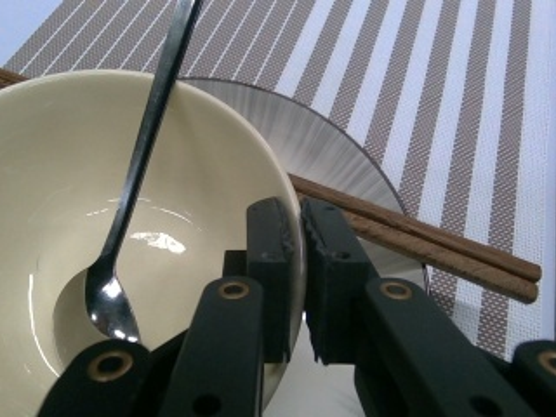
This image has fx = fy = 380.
<question>What's the distance between the bowl @ (19, 226) and point (219, 310) in meters?</question>
<answer>Just about 0.096 m.</answer>
<question>How far is the bowl @ (19, 226) from me, looking through this camera in meters?</question>
<answer>It's about 0.121 m away.</answer>
<question>Kindly provide the distance between point (480, 205) and the small plate @ (339, 164). [meters]</question>
<answer>It comes to 0.079 m.</answer>
